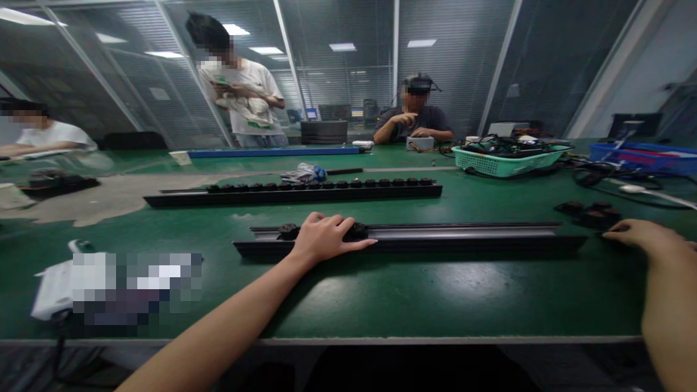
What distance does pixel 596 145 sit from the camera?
804 millimetres

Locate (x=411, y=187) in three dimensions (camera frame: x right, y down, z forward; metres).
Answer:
(0.196, -0.032, 0.623)

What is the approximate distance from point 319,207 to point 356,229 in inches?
10.29

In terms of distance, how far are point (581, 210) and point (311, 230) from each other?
2.095ft

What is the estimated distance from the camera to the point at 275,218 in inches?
22.50

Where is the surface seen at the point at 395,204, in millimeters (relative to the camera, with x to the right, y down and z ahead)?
(137, 32, 592)

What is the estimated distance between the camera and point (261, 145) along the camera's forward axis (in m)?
1.906

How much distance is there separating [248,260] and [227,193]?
0.363 metres

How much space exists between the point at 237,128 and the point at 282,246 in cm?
181.2

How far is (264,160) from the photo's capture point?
55.00 inches

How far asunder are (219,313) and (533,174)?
105.7 centimetres

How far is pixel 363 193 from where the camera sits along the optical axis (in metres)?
0.632

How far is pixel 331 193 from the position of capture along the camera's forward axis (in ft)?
2.115

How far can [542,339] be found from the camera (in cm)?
19.0

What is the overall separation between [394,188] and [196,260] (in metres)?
0.508

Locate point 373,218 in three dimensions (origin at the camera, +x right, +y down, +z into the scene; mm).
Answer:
(66, 76, 521)

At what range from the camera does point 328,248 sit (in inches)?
12.99

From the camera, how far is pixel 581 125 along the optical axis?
90.83 inches
